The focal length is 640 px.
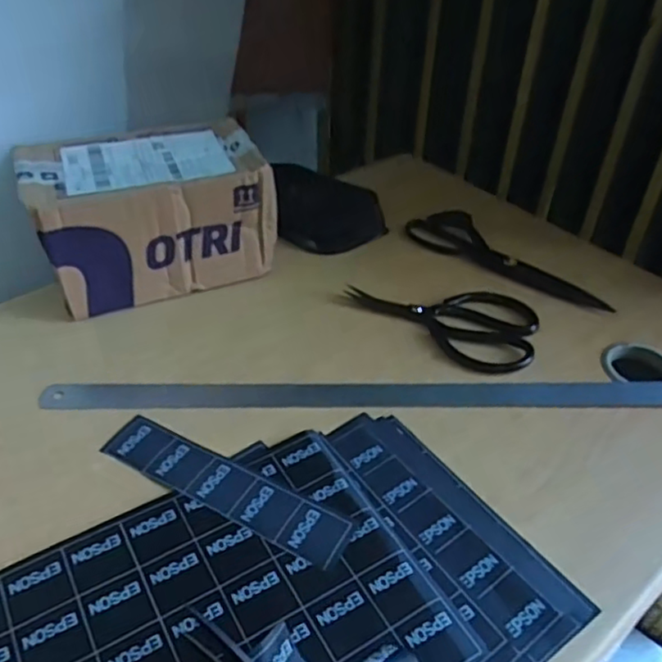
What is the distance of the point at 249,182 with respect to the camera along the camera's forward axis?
1.987 feet

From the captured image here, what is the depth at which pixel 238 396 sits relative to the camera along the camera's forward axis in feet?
1.854

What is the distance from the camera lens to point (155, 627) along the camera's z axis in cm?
39.9

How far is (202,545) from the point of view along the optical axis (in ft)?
1.453

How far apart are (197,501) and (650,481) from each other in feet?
1.145

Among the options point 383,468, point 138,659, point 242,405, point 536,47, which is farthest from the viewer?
point 536,47

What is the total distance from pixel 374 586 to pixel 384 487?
0.080 meters

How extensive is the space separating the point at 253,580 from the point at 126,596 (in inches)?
3.22

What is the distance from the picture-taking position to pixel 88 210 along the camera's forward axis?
560 mm

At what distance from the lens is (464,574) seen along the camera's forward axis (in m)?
0.432

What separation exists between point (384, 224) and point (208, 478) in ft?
1.272

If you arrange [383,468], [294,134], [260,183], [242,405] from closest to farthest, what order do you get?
[383,468] < [242,405] < [260,183] < [294,134]

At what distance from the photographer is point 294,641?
0.392 metres

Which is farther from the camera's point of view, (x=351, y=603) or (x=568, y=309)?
(x=568, y=309)

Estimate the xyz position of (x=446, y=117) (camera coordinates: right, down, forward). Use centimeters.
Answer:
(18.0, -33.5, 100.7)

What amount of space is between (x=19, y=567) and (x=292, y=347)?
28.7cm

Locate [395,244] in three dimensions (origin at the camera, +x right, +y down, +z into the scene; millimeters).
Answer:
(73, -98, 732)

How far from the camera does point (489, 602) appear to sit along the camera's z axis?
1.366ft

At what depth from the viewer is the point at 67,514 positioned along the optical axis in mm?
460

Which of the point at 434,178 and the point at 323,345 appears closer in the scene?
the point at 323,345

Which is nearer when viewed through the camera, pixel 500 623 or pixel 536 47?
pixel 500 623

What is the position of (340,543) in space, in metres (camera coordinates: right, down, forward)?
(0.007, 0.147, 0.445)

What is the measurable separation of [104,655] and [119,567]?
0.189 ft
